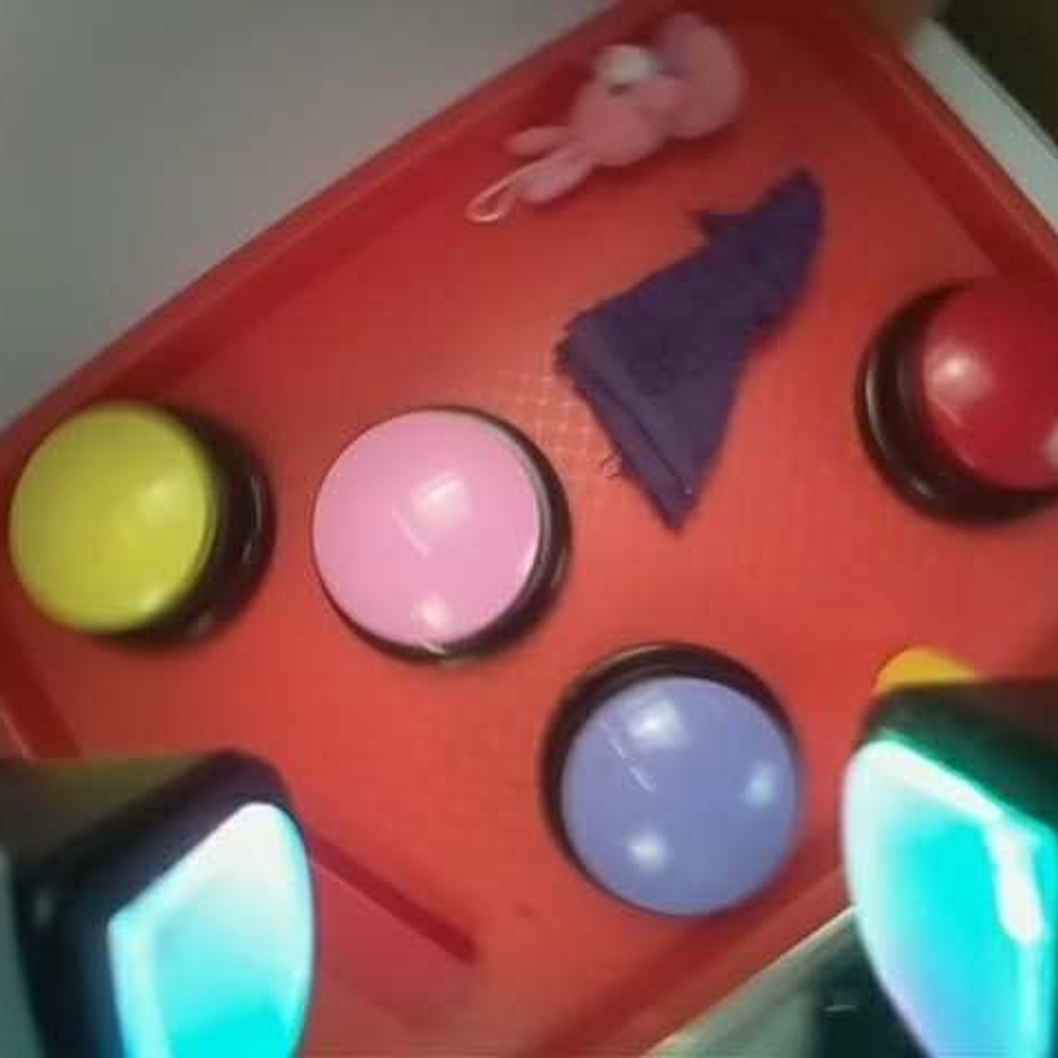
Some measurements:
Question: If the image were flipped so that up becomes down, which side of the pink button located at x=441, y=516 would the purple button located at x=677, y=776 be on, left or right?
Answer: right

Question: Numbering the items starting from the image's right edge, which gets number 1, the purple button located at x=677, y=776 or the pink button located at x=441, y=516?
Answer: the purple button

